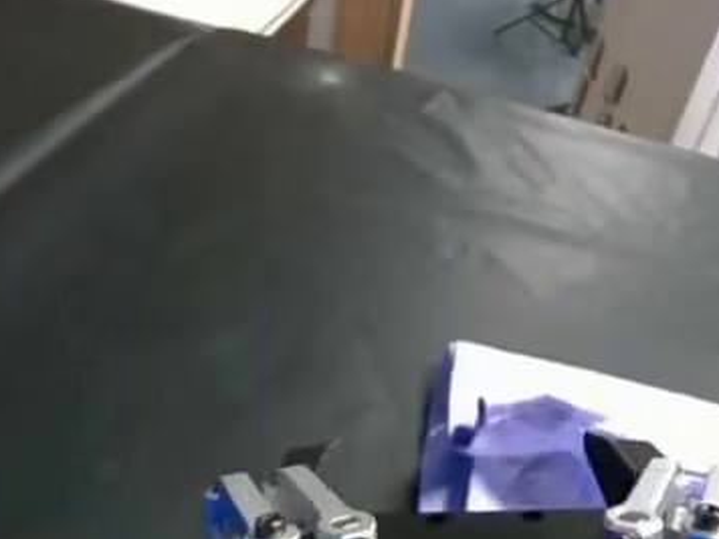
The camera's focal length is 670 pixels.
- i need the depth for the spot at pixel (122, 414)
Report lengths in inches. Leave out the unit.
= 11.7
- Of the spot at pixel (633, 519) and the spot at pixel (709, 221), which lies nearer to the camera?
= spot at pixel (633, 519)
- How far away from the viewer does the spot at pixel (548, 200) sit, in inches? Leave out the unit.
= 19.3
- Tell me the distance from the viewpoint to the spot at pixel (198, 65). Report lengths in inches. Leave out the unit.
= 22.7
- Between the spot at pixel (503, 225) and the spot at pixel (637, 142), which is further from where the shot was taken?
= spot at pixel (637, 142)
